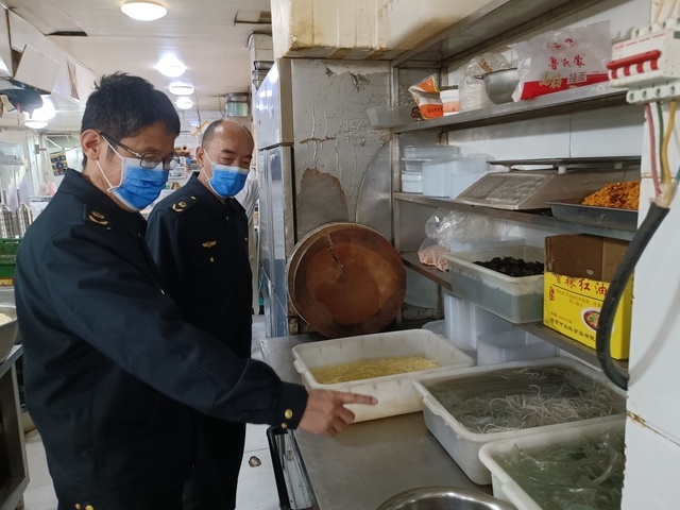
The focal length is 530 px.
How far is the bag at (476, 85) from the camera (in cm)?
161.5
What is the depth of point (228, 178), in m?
1.500
